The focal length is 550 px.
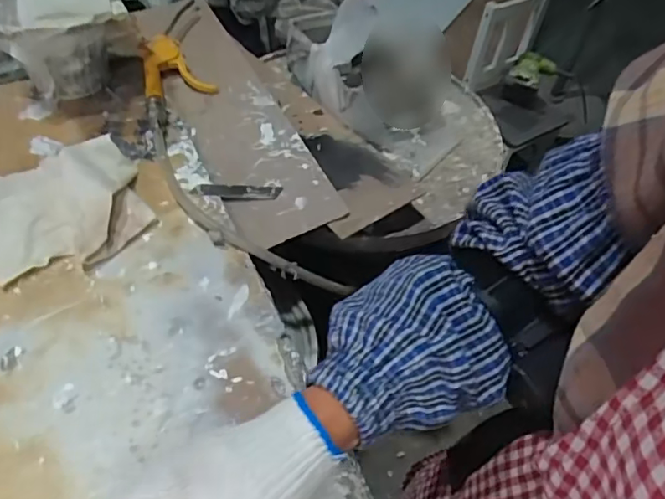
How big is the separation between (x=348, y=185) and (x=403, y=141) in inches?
6.23

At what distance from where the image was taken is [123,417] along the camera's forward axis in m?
0.462

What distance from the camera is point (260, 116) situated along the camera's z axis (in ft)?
2.294

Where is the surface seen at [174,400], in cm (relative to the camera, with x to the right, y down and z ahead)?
(-13.5, 13.0, 47.3)

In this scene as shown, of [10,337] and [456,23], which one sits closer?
[10,337]

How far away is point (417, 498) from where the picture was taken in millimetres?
526

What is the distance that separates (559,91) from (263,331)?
1880 millimetres

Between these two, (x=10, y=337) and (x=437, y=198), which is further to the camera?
(x=437, y=198)

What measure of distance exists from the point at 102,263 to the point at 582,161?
0.445 m

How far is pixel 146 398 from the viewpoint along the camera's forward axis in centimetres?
47.2

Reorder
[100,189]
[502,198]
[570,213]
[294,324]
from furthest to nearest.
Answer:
[294,324] > [100,189] > [502,198] > [570,213]

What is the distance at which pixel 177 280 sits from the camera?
548 millimetres

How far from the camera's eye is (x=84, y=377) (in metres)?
0.483

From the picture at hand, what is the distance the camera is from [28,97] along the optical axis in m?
0.712

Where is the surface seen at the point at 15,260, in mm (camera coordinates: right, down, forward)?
(-313, 11, 545)

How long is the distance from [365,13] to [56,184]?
1.556 ft

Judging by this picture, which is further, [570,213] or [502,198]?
[502,198]

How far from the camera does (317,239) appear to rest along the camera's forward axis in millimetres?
645

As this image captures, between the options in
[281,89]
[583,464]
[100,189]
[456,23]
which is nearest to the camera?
[583,464]

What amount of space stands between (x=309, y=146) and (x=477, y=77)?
1.127 m

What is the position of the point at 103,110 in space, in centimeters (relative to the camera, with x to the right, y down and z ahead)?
(-29.2, -17.7, 70.3)

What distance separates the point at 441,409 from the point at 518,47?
5.116ft

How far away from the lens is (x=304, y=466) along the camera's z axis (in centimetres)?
28.9
